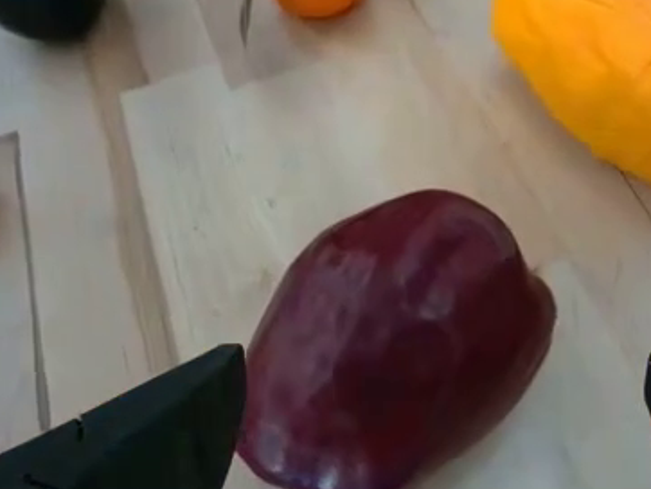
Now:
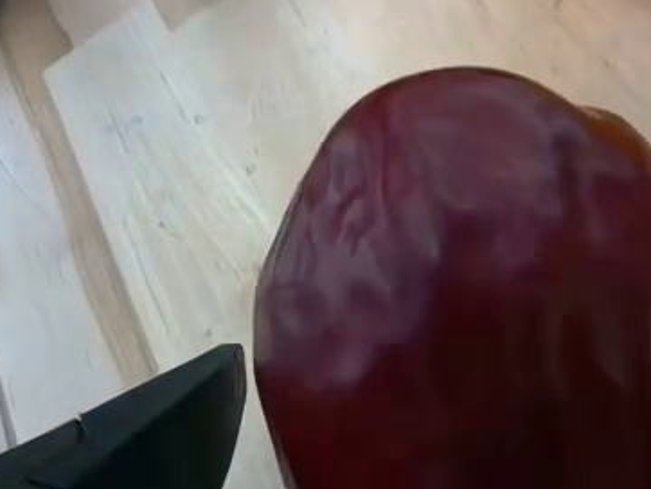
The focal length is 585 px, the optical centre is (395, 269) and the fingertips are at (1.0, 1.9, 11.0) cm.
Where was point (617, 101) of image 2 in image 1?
[532, 218]
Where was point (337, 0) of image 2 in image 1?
[358, 100]
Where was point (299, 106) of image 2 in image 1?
[316, 167]
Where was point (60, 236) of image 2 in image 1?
[109, 219]
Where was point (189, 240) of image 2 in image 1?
[215, 243]
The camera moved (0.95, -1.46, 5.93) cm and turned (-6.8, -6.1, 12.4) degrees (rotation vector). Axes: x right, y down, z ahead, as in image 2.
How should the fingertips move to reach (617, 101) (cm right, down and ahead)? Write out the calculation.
Match in image 1: (532, 218)
Lens distortion: small
Without the rotation = (532, 218) rotated by (6.8, 6.1, -12.4) degrees = (580, 108)
Parallax in x = 580 − 617 = -37 px
Pixels from centre = 580 − 395 = 185 px
Depth = (focal length × move right − pixels from centre × move ahead) ÷ parallax = (585 × 0.95 − 185 × 5.93) ÷ (-37) = (555.75 − 1097.05) ÷ (-37) = -541.3 ÷ (-37) = 14.6 cm
Right of the camera = (x − centre x) × depth ÷ focal length = (617 − 395) × 14.6 ÷ 585 = 5.5 cm
Down from the camera = (y − centre y) × depth ÷ focal length = (101 − 269) × 14.6 ÷ 585 = -4.2 cm
From the fingertips = (right, down, depth) − fingertips = (5.5, -4.2, 14.6) − (1.0, 1.9, 11.0) = (4.5, -6.1, 3.6) cm
Between the fingers? no
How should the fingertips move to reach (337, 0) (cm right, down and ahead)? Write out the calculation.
Match in image 1: (358, 100)
Lens distortion: small
Without the rotation = (358, 100) rotated by (6.8, 6.1, -12.4) degrees = (375, 29)
Parallax in x = 375 − 337 = 38 px
Pixels from centre = 375 − 395 = -20 px
Depth = (focal length × move right − pixels from centre × move ahead) ÷ parallax = (585 × 0.95 − (-20) × 5.93) ÷ 38 = (555.75 − (-118.6)) ÷ 38 = 674.35 ÷ 38 = 17.7 cm
Right of the camera = (x − centre x) × depth ÷ focal length = (337 − 395) × 17.7 ÷ 585 = -1.8 cm
Down from the camera = (y − centre y) × depth ÷ focal length = (0 − 269) × 17.7 ÷ 585 = -8.1 cm
From the fingertips = (right, down, depth) − fingertips = (-1.8, -8.1, 17.7) − (1.0, 1.9, 11.0) = (-2.8, -10.0, 6.7) cm
Between the fingers? no
